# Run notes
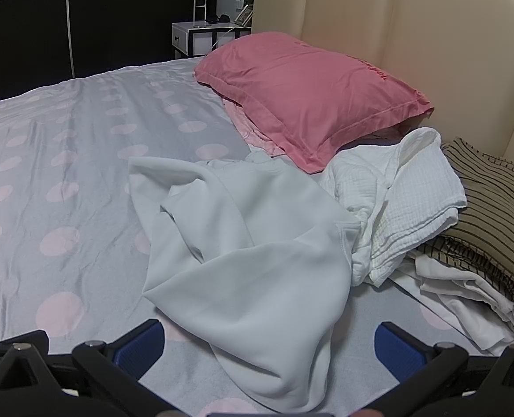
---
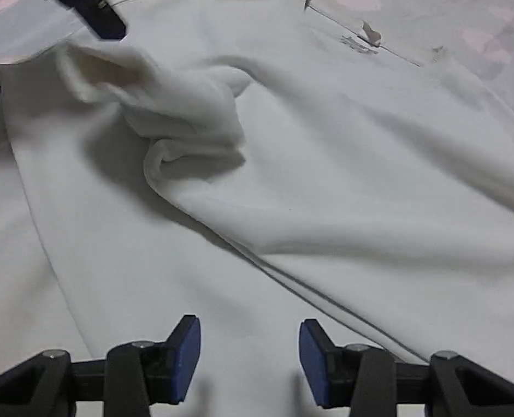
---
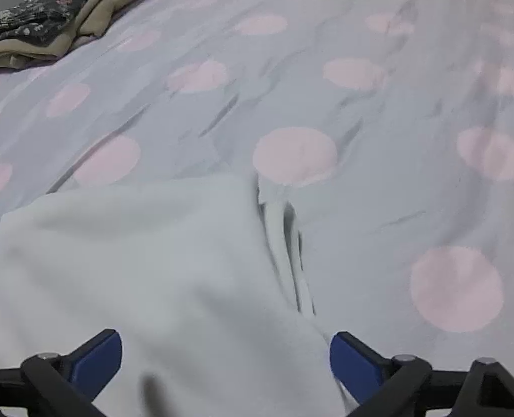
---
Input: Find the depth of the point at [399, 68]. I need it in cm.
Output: The depth of the point at [399, 68] is 38.2 cm.
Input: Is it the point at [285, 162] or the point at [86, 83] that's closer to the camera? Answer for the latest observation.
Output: Of the point at [285, 162] and the point at [86, 83], the camera is closer to the point at [285, 162].
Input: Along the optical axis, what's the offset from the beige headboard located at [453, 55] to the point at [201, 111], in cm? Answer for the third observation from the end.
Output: The point at [201, 111] is more remote from the camera than the beige headboard located at [453, 55] by 23.6 cm.
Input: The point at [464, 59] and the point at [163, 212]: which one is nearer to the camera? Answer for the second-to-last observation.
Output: Between the point at [464, 59] and the point at [163, 212], the one that comes first in depth is the point at [163, 212].
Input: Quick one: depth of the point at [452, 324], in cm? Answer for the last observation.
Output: The point at [452, 324] is at a depth of 20.4 cm.
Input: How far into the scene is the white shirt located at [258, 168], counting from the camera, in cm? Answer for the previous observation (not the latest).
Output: The depth of the white shirt located at [258, 168] is 27.4 cm.
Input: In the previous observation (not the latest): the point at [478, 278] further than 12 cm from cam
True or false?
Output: true
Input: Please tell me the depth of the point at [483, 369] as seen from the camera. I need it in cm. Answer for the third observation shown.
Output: The camera depth at the point at [483, 369] is 7.6 cm.
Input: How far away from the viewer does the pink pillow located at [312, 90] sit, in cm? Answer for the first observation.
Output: Along the camera's viewing axis, the pink pillow located at [312, 90] is 71.6 cm out.
